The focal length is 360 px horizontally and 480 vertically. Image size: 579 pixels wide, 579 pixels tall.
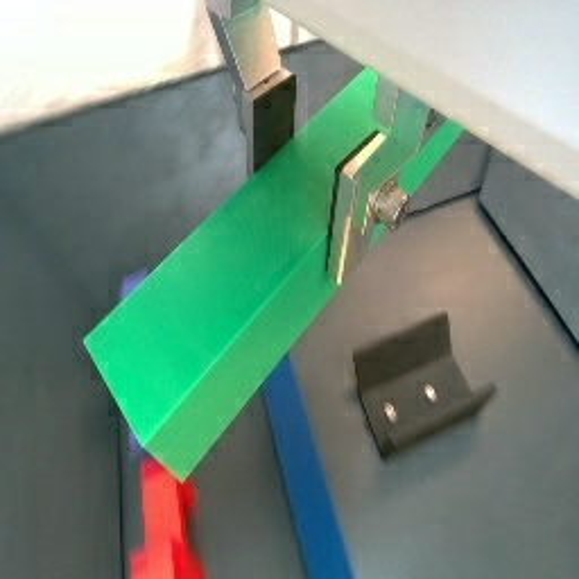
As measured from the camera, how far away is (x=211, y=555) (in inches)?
13.62

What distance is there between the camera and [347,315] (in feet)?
1.515

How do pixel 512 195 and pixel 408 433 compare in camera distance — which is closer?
pixel 408 433

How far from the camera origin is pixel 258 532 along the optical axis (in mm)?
353

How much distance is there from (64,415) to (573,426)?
0.547m

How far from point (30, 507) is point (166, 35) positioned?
44.4cm

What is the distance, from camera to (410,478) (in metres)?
0.369

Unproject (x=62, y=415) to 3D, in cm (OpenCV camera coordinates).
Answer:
(-22.9, 9.6, 36.5)

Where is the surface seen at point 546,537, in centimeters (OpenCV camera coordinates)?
(25.4, 17.7, 33.9)

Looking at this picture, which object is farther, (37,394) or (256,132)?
(37,394)

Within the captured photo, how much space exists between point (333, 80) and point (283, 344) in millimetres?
422

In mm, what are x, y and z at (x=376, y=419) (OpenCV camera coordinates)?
(104, 106, 392)

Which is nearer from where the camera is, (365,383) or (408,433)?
(408,433)

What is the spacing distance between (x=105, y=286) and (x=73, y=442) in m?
0.159

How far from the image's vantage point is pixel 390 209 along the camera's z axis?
0.118 m

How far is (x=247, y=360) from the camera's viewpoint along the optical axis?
0.132 meters

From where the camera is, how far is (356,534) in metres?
0.348

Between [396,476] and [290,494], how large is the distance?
0.119 m

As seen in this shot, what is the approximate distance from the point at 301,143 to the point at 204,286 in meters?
0.070

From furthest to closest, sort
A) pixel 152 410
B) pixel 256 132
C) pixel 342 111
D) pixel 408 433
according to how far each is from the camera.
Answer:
1. pixel 408 433
2. pixel 342 111
3. pixel 256 132
4. pixel 152 410

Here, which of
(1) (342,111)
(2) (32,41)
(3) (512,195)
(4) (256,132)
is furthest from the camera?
(3) (512,195)

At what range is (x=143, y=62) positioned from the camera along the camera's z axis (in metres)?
0.485

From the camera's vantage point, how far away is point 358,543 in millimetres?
345
